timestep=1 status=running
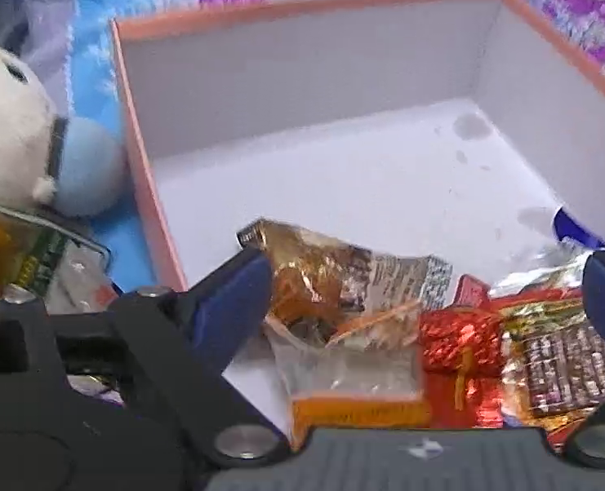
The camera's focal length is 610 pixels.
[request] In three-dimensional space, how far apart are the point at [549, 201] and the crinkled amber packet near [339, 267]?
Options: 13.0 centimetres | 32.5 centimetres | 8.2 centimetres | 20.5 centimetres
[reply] 20.5 centimetres
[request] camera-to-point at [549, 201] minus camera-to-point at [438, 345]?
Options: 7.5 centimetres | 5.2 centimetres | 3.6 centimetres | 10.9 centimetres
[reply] 10.9 centimetres
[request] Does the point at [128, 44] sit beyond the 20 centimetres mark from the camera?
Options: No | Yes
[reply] Yes
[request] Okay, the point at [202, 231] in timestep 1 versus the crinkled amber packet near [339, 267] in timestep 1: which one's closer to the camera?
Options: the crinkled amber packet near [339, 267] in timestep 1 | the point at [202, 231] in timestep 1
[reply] the crinkled amber packet near [339, 267] in timestep 1
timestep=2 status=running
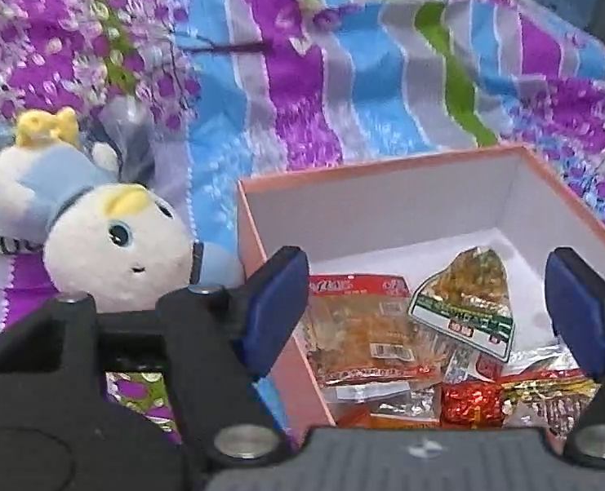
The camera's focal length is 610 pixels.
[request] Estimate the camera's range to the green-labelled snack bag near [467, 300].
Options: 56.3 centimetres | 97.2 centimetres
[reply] 56.3 centimetres
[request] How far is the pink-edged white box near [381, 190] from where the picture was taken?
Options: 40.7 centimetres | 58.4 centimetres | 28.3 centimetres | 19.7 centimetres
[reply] 58.4 centimetres
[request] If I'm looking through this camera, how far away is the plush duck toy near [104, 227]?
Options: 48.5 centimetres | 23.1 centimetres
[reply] 48.5 centimetres
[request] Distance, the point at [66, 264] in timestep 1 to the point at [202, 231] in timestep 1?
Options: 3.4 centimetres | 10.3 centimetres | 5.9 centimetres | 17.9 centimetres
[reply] 10.3 centimetres
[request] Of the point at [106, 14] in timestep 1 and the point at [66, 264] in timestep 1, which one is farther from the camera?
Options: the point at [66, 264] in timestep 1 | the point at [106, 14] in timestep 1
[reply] the point at [106, 14] in timestep 1
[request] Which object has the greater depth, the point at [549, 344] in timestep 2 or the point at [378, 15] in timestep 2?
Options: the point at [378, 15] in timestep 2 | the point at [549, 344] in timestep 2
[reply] the point at [378, 15] in timestep 2
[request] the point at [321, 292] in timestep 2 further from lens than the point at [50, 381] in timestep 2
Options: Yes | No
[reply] Yes
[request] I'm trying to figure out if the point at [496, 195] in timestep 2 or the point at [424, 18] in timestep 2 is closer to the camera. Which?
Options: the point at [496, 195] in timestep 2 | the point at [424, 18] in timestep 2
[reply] the point at [496, 195] in timestep 2
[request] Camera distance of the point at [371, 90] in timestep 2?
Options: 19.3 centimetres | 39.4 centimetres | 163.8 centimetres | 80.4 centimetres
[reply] 80.4 centimetres
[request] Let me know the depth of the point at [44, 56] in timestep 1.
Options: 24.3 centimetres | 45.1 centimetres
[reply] 45.1 centimetres
